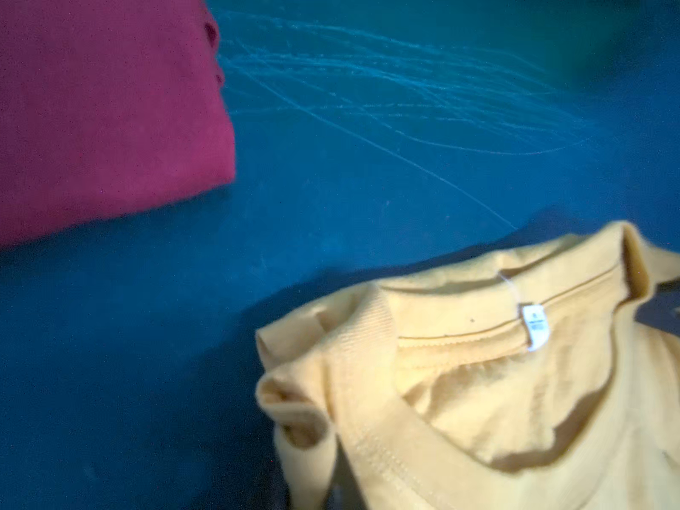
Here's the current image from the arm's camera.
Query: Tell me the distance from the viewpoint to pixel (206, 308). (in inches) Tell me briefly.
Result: Looking through the camera, pixel (206, 308) is about 3.4 inches away.
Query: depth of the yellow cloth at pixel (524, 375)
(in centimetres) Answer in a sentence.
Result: The yellow cloth at pixel (524, 375) is at a depth of 13.7 centimetres.
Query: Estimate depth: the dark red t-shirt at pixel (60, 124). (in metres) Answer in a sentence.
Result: From the viewpoint of this photo, the dark red t-shirt at pixel (60, 124) is 0.065 metres away.
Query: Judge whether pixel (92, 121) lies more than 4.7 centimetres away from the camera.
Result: yes
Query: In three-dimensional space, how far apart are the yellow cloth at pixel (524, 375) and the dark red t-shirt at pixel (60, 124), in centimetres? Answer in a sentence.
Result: From the yellow cloth at pixel (524, 375) to the dark red t-shirt at pixel (60, 124) it is 18.7 centimetres.
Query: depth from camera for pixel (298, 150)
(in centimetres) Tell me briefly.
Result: Looking through the camera, pixel (298, 150) is about 10.6 centimetres away.
